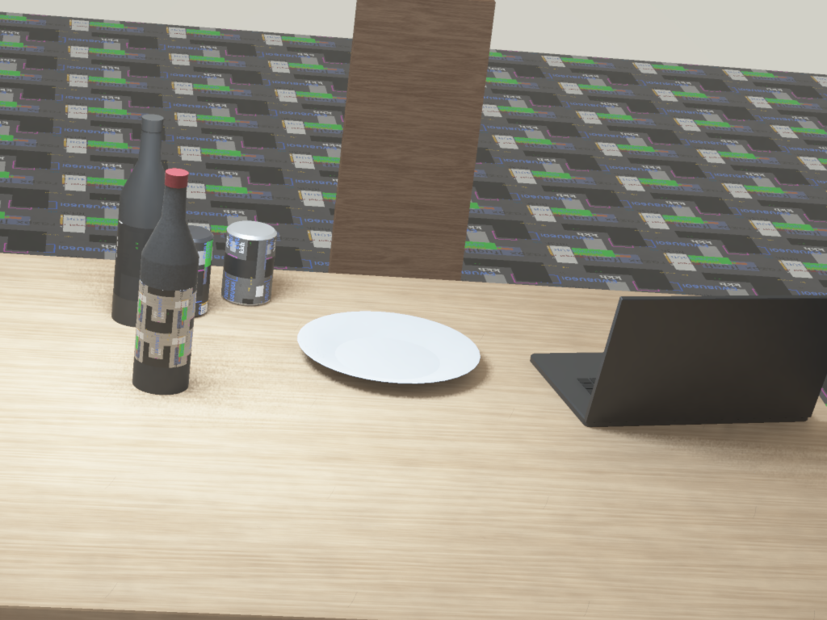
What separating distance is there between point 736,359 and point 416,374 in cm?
44.5

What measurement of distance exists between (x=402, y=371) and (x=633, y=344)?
354mm

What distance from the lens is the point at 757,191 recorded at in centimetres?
691.3

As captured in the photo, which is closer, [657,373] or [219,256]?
[657,373]

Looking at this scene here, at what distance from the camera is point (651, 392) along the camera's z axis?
3211 mm

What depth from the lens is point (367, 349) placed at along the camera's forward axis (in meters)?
3.382

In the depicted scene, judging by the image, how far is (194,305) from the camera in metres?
3.148

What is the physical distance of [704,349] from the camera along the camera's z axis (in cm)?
318.7

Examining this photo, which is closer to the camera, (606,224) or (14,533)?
(14,533)

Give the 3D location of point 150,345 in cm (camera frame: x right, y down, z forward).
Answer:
(-34.8, 4.6, 313.9)

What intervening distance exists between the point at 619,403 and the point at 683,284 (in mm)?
2935

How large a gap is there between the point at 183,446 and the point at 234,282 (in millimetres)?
506

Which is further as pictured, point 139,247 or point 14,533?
point 139,247

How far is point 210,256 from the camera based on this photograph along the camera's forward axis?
3409mm

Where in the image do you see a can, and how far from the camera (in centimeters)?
[249,263], 346.6 centimeters

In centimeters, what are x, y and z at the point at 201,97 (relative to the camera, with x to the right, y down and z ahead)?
(-64.1, -64.3, 717.4)

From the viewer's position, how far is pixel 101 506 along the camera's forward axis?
9.319ft

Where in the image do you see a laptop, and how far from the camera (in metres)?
(698,362), 3.199 metres

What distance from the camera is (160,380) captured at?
10.351ft
